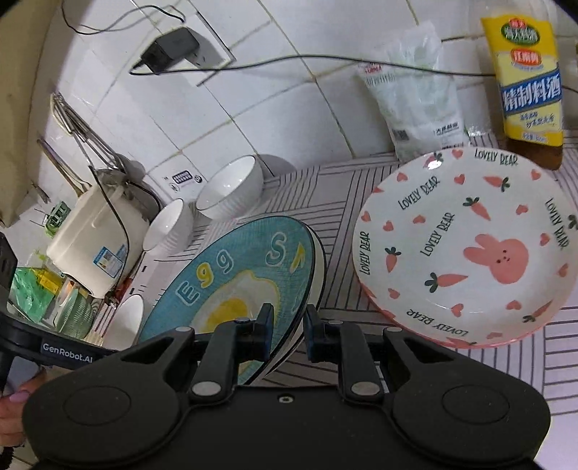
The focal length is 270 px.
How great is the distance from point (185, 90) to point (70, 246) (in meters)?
0.404

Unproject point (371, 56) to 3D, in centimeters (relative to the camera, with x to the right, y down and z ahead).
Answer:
(9.5, -21.3, 22.7)

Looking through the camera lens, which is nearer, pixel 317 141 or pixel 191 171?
pixel 317 141

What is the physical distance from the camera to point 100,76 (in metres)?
0.349

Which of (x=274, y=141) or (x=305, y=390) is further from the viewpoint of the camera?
(x=274, y=141)

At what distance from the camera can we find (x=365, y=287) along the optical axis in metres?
0.196

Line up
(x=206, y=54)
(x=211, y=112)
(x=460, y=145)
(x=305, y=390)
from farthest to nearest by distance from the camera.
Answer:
(x=211, y=112), (x=206, y=54), (x=460, y=145), (x=305, y=390)

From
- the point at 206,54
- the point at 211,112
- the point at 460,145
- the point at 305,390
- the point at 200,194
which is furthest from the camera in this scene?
the point at 200,194

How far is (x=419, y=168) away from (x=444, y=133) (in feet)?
0.175

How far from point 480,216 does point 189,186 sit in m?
0.547

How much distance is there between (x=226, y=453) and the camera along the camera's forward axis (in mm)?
38

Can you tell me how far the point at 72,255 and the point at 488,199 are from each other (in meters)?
0.709

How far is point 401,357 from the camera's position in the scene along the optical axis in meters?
0.069

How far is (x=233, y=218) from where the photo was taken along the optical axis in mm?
411

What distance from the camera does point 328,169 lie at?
1.238 feet

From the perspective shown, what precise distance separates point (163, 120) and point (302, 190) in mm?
296

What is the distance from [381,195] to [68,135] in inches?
31.80

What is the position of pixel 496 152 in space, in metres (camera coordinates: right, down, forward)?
(0.207, -0.097, 0.189)

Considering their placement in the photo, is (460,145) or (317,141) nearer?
(460,145)

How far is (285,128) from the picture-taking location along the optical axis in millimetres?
375

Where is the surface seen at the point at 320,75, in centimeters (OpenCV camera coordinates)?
(4.6, -22.2, 28.7)

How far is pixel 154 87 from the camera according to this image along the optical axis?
359 mm

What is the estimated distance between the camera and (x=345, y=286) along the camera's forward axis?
0.246 meters
